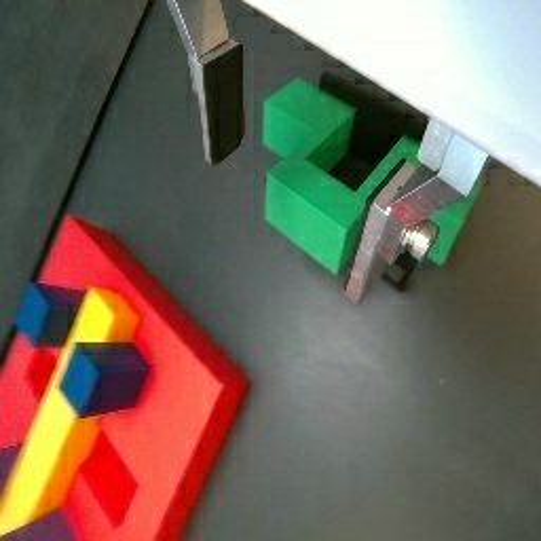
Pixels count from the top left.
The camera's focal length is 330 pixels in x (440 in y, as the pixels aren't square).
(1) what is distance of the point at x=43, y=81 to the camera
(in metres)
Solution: roughly 0.39 metres
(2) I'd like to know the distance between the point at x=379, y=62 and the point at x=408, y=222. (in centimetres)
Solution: roughly 5 centimetres
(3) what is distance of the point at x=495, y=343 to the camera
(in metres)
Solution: roughly 0.24 metres
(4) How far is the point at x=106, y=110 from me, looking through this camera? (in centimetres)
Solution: roughly 43 centimetres
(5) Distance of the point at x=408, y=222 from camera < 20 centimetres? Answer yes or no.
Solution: yes
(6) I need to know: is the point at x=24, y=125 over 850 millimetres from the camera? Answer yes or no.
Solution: no
